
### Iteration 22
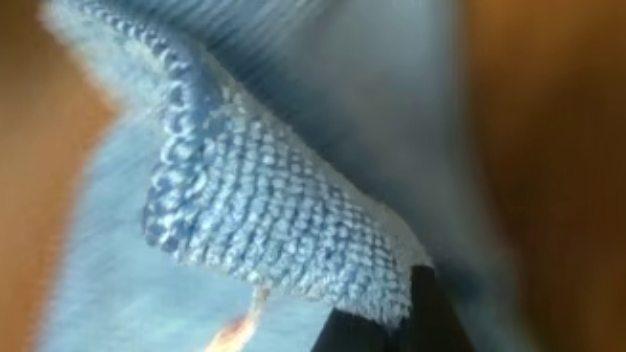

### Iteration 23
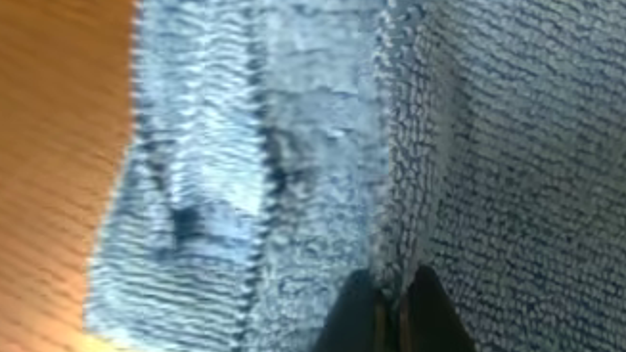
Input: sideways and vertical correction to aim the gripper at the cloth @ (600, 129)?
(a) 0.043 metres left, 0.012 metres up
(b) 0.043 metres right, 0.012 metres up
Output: (b)
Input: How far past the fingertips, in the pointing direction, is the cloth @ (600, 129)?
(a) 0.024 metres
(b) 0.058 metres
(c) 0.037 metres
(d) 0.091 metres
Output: (c)
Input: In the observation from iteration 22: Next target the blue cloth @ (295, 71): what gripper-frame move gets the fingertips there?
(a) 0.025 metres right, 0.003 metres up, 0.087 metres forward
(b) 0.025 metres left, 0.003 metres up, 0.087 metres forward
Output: (b)
